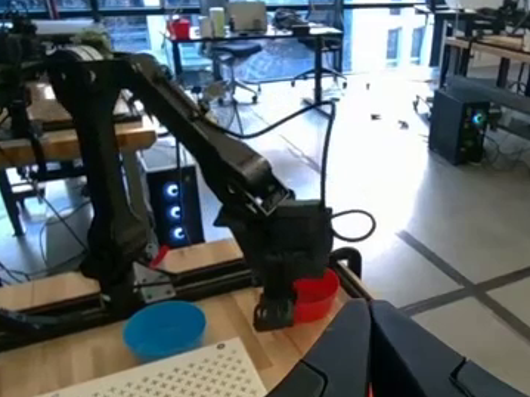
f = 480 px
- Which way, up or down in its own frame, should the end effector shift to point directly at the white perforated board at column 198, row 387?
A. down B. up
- A
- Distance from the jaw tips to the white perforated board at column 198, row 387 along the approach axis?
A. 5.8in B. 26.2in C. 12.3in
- C
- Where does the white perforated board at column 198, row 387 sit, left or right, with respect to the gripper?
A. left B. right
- A
